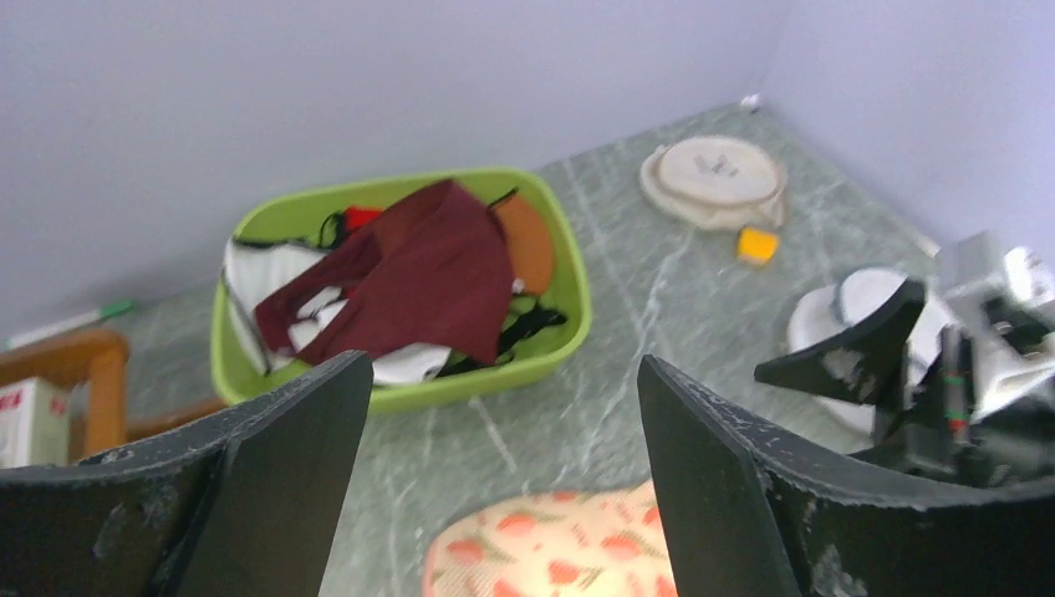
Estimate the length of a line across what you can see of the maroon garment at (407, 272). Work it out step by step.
Real size ≈ 22.2 cm
Edges: (305, 272), (511, 272)
Size in pixels = 511 − 305 = 206 px
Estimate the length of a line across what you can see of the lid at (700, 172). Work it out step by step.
Real size ≈ 16.6 cm
Edges: (655, 172), (779, 172)
Size in pixels = 779 − 655 = 124 px
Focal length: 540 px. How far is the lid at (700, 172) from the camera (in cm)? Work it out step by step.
Depth = focal length × real size / size in pixels = 540 × 16.6 / 124 = 72.3 cm
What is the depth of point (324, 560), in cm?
11.9
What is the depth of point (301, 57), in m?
0.516
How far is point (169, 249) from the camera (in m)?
0.596
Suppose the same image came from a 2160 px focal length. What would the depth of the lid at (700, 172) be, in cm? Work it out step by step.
Depth = focal length × real size / size in pixels = 2160 × 16.6 / 124 = 289.2 cm
